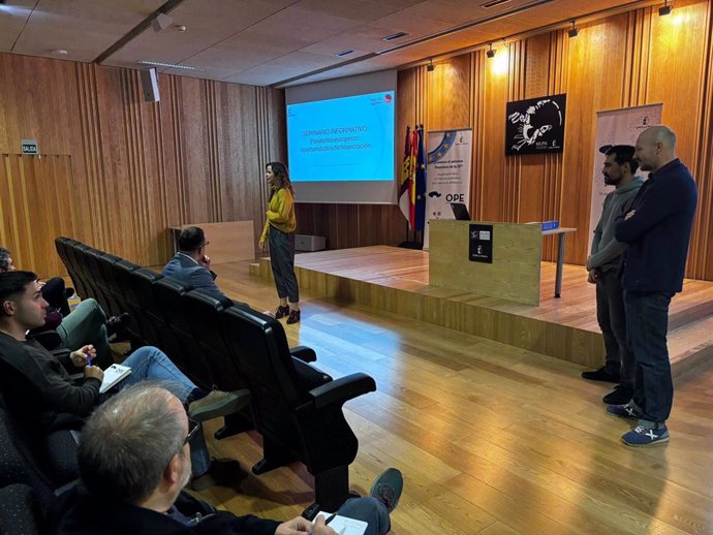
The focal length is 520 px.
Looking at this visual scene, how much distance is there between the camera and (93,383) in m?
2.09

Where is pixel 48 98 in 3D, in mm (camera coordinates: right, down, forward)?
(-4329, -2371, 7332)

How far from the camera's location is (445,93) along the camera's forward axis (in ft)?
24.9

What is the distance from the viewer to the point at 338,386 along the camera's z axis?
1972 millimetres

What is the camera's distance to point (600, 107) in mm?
5996

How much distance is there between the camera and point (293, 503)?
89.7 inches

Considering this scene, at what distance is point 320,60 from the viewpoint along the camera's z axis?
7559 millimetres

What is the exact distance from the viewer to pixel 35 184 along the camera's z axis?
7402mm

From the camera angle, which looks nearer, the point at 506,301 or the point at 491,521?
the point at 491,521

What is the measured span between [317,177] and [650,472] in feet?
24.9

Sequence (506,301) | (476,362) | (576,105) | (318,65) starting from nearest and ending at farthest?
(476,362) → (506,301) → (576,105) → (318,65)

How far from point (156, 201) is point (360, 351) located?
5.75m

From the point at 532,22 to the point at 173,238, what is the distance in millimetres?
6263

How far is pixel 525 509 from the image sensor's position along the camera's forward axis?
7.29ft

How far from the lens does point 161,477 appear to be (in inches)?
40.9

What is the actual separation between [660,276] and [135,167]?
7.79m

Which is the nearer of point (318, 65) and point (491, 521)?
point (491, 521)

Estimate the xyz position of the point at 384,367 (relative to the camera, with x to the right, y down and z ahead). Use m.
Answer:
(0.21, 0.75, 3.94)

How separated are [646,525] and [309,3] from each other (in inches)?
198

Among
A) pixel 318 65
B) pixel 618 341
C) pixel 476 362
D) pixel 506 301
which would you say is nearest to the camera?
pixel 618 341

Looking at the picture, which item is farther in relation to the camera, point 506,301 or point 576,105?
point 576,105

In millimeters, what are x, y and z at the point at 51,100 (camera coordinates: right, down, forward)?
(-4301, -2351, 7359)

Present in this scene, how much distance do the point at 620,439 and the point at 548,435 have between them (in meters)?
0.37
